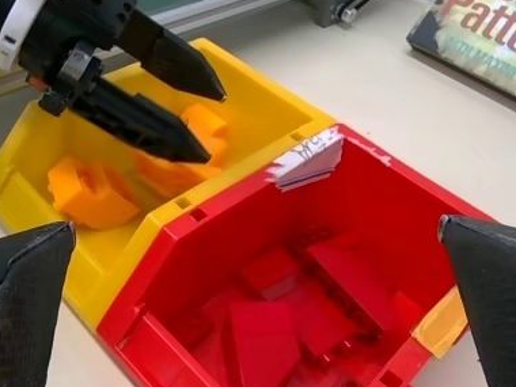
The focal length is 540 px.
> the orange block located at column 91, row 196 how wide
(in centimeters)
3.8 centimeters.
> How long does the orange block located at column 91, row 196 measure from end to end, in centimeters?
5.7 centimeters.
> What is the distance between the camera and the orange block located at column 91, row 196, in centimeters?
31.1 centimeters.
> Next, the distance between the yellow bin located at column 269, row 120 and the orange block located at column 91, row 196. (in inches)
4.8 inches.
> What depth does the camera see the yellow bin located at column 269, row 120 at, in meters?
0.343 meters.
